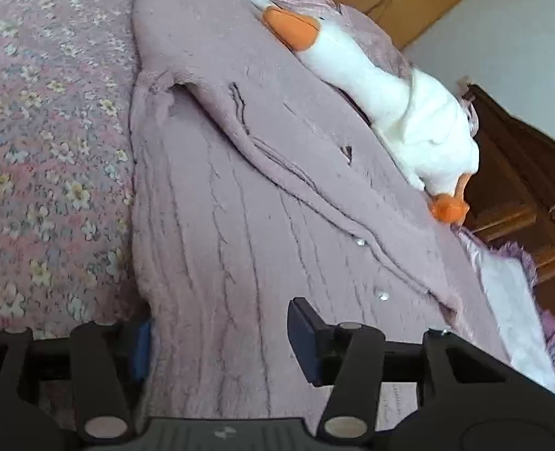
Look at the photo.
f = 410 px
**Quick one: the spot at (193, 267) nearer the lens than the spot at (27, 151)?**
no

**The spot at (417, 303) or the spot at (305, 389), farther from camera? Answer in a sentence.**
The spot at (417, 303) lies farther out.

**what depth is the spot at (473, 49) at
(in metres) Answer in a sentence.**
Its depth is about 2.315 metres.

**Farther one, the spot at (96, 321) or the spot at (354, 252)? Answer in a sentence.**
The farther one is the spot at (354, 252).

